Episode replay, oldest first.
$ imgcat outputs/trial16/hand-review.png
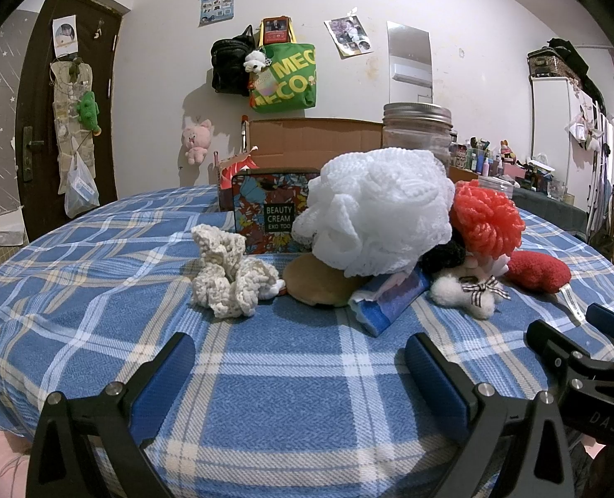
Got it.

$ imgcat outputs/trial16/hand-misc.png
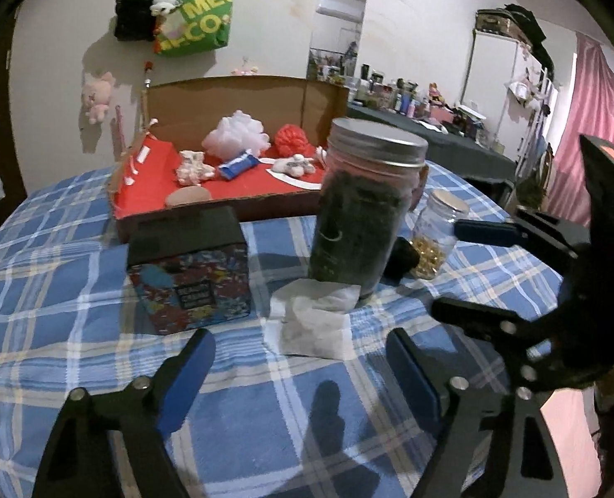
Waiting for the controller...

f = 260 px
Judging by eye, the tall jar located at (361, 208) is 136 mm from the camera.
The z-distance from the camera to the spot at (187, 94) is 329 mm.
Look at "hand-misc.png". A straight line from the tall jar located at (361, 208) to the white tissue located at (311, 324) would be 78 mm long.
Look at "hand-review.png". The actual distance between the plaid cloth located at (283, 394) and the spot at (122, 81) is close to 1902 mm.
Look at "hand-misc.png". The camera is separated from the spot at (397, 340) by 97 mm.
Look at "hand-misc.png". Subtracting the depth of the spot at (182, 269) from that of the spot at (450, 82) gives 1267 mm.
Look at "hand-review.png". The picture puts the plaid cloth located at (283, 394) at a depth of 85 mm.
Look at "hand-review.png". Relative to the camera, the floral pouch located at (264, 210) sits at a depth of 183 mm.
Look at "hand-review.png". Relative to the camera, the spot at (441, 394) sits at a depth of 69 mm.
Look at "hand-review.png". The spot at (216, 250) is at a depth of 141 mm.
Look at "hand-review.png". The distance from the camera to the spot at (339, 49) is 1103 mm.
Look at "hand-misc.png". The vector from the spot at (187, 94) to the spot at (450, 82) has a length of 1950 mm.
